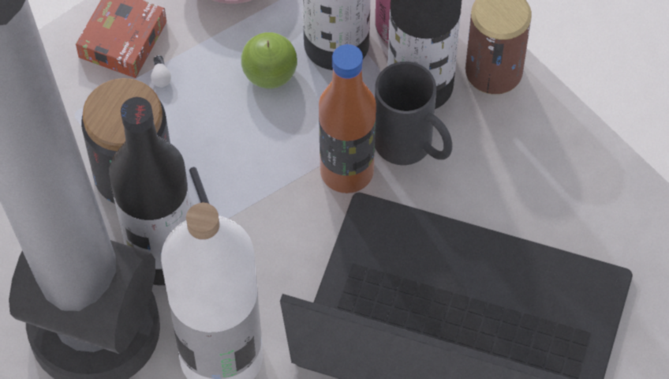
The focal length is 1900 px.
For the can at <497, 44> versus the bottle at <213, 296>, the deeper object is the can.
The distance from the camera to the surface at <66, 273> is 1.8 meters.
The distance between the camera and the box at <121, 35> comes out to 2.2 meters.
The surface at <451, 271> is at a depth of 2.0 meters.
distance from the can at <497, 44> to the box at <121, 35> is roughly 0.4 meters
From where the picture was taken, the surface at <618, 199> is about 2.1 meters away.
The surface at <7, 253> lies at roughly 2.1 meters from the camera.
